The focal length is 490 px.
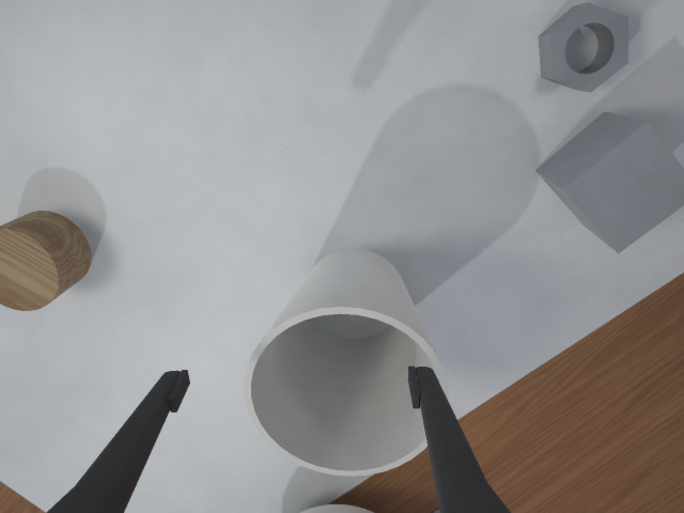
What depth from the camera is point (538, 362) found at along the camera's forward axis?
0.962 feet

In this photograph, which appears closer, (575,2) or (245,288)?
(575,2)

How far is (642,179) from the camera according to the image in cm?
20.9

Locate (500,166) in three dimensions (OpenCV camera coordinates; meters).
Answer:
(0.081, -0.046, 0.252)

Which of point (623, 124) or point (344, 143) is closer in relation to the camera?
point (623, 124)

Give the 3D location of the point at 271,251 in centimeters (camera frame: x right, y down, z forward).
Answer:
(-3.9, -0.3, 27.8)

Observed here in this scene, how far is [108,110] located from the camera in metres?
0.254

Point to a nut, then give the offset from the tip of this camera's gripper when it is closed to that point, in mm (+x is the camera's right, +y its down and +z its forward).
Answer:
(606, 53), offset (133, -131, 47)

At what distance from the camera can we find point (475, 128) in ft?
0.806

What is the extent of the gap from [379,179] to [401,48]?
0.208ft

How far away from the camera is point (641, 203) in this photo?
0.700 feet

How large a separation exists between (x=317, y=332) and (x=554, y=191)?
5.81 inches

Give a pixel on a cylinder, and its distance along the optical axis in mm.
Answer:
[40,259], 253 mm

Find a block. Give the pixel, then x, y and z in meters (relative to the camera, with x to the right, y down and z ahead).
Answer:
(617,179), at (0.117, -0.033, 0.210)

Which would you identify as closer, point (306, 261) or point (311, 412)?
point (311, 412)

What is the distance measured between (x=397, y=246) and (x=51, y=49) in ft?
0.661

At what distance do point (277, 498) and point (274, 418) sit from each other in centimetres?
16.7

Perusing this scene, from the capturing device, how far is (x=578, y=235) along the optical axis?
10.34 inches

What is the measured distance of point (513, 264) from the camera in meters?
0.271

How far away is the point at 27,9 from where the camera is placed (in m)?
0.238

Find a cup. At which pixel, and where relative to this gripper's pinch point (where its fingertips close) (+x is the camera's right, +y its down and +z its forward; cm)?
(343, 370), offset (1.6, 2.0, 9.4)
